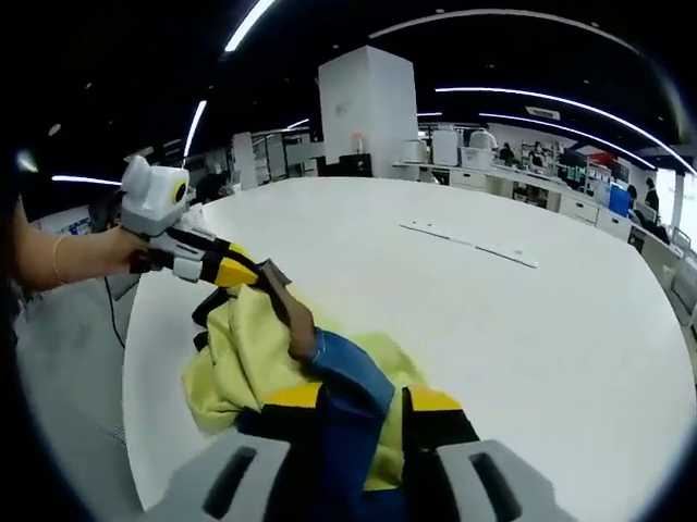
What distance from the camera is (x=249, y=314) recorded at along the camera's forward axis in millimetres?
187

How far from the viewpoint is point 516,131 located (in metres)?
3.87

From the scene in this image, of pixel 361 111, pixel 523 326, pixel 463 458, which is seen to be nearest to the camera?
pixel 463 458

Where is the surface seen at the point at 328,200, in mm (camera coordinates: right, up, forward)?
(-108, 275, 759)

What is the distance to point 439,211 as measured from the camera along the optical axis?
558mm

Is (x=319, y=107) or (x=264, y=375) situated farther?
(x=319, y=107)

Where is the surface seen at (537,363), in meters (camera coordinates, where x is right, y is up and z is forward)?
(0.168, -0.079, 0.159)

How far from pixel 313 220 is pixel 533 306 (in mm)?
516

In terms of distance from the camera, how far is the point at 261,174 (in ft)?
17.22

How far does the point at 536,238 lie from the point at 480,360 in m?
0.39

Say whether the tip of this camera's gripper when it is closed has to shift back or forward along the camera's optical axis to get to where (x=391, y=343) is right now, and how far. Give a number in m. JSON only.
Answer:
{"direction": "forward", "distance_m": 0.071}

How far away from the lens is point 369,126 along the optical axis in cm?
234.1

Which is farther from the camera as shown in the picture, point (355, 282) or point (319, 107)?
point (319, 107)

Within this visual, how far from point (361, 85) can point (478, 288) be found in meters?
3.06

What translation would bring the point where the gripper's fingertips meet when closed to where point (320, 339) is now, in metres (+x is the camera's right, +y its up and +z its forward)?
(-0.039, 0.013, 0.031)

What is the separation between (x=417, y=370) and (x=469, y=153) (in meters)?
2.40

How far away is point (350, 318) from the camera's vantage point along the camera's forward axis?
24.6 centimetres

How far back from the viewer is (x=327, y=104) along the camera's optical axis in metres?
2.57

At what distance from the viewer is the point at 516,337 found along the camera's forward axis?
191mm

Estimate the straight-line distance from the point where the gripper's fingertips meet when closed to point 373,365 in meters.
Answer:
0.03

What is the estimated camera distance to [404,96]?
242.4cm

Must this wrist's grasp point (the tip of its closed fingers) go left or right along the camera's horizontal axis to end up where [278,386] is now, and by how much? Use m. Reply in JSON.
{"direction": "left", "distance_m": 0.066}

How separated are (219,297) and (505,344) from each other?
321 millimetres

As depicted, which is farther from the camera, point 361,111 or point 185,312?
point 361,111

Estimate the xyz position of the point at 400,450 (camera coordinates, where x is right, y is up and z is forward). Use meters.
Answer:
(0.024, -0.099, 0.105)

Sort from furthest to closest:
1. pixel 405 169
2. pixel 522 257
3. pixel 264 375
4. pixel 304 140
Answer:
pixel 304 140 > pixel 405 169 > pixel 522 257 > pixel 264 375

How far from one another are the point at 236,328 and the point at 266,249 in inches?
11.62
